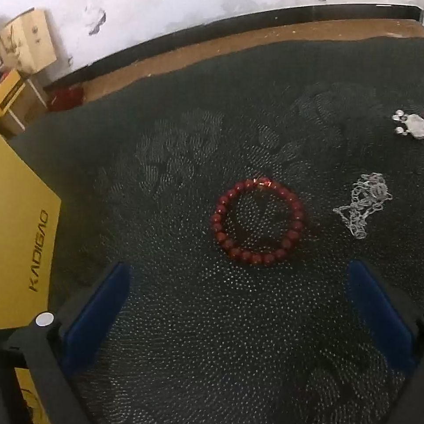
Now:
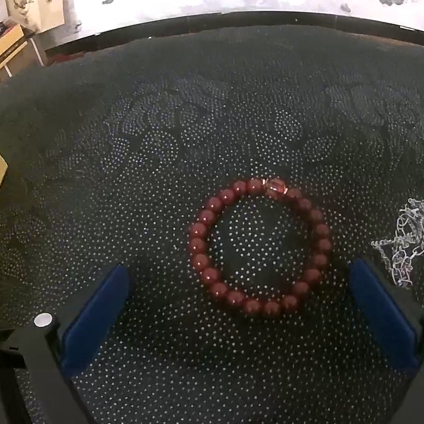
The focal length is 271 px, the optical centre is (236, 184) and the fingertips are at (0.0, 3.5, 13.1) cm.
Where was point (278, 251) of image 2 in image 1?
[270, 224]
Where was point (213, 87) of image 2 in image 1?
[210, 116]
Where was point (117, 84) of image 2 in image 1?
[135, 125]
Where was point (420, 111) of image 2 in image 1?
[374, 103]
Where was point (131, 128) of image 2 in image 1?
[156, 157]
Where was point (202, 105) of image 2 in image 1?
[205, 132]
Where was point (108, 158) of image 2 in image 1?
[144, 182]
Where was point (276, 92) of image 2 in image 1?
[257, 112]
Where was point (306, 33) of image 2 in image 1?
[277, 53]
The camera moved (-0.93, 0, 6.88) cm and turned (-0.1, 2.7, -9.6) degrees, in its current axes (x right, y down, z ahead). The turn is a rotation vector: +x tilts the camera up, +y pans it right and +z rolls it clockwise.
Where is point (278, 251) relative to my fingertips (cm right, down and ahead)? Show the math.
In image 1: (270, 224)
Lens distortion: small
With the camera's turn undone = (270, 224) rotated by (0.1, -2.7, 9.6) degrees = (250, 227)
Shift in x = 250 − 278 = -28 px
Pixels from centre = 250 − 236 = 14 px
Depth = (focal length × move right − pixels from centre × move ahead) ÷ shift = (271 × (-0.93) − 14 × 6.88) ÷ (-28) = (-252.03 − 96.32) ÷ (-28) = -348.35 ÷ (-28) = 12.4 cm
Right of the camera ≈ 2.0 cm
Down from the camera ≈ 3.2 cm
Offset = (right, down, depth) − fingertips = (2.0, 3.2, 12.4) − (0.0, 3.5, 13.1) = (2.0, -0.3, -0.7) cm
Between the fingers? yes
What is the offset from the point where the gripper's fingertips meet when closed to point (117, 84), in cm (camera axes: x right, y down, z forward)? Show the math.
In image 1: (135, 125)
Lens distortion: too large to triangulate
Estimated depth ≈ 20.8 cm
Right of the camera ≈ -10.4 cm
Down from the camera ≈ -8.7 cm
Offset = (right, down, depth) − fingertips = (-10.4, -8.7, 20.8) − (0.0, 3.5, 13.1) = (-10.4, -12.2, 7.7) cm
Between the fingers? no
